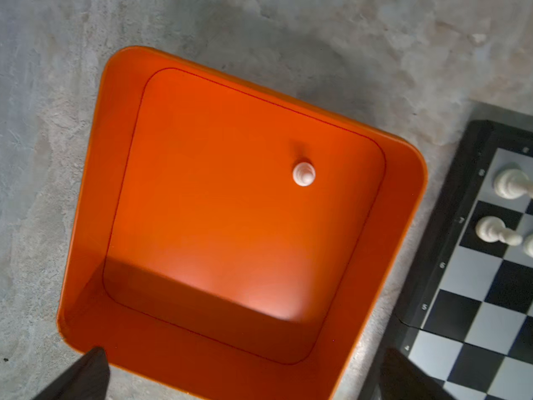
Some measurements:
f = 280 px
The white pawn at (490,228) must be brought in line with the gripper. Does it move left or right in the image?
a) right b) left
b)
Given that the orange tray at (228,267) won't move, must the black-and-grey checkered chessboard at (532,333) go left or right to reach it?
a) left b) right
a)
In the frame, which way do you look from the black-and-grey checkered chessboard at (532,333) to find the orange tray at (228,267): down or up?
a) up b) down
a)
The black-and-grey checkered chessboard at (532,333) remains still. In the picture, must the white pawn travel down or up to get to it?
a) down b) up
a)
